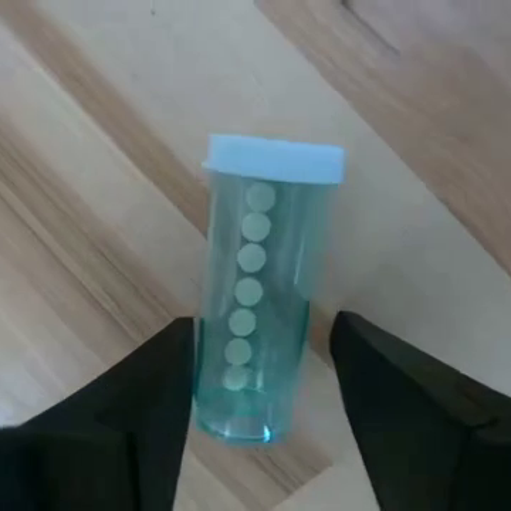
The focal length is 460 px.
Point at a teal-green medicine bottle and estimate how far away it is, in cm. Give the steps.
Position in the image: (273, 176)
Edge pixels: (243, 444), (277, 140)
Size in the image = √((277 − 243)² + (444 − 140)²) = 306 px
Physical size ≈ 6.8 cm
Depth = focal length × physical size ÷ size in the image = 460 × 6.8 ÷ 306 = 10.2 cm
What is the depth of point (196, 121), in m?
0.105
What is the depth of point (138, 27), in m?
0.102
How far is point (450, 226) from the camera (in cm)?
10.1
